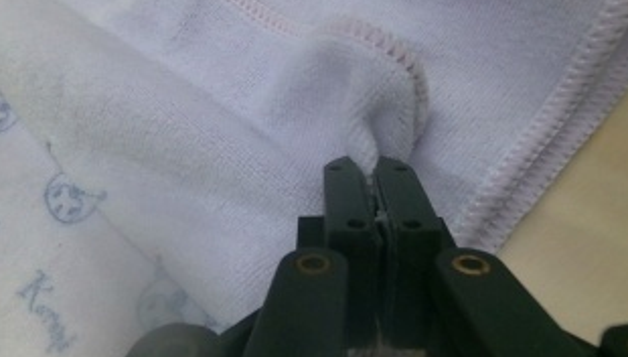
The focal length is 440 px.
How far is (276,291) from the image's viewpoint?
0.06 m

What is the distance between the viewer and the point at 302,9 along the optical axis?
0.498 feet

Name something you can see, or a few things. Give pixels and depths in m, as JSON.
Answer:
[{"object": "towel", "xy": [373, 106], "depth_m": 0.112}]

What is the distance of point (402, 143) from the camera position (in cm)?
11.3

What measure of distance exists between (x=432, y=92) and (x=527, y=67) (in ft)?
0.08

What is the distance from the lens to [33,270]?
0.14 m

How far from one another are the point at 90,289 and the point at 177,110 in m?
0.06

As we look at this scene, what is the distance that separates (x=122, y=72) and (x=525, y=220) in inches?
5.04

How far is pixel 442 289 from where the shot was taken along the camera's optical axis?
0.07 m

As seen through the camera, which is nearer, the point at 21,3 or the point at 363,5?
the point at 363,5

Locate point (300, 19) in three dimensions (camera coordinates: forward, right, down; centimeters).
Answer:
(15.0, -0.4, -5.5)

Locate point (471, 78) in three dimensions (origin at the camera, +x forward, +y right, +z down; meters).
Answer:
(0.114, 0.041, -0.027)

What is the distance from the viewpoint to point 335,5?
145mm

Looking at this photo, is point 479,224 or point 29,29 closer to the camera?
point 479,224

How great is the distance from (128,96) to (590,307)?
14.0 cm

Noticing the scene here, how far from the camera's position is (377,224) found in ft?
0.29

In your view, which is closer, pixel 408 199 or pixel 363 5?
pixel 408 199

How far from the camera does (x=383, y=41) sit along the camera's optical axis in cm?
11.3
